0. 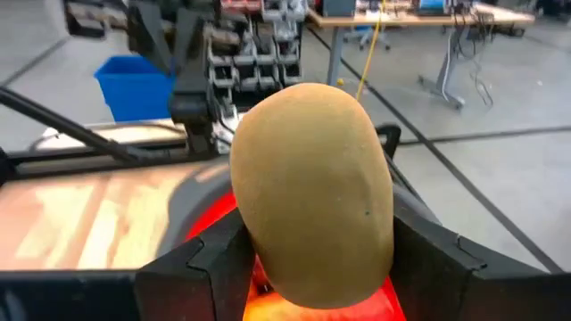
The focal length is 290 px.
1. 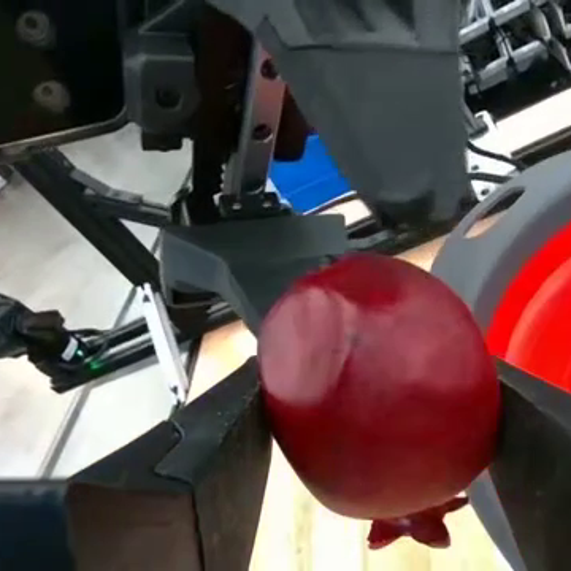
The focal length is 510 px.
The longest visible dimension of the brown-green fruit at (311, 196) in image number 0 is 6.6 centimetres.
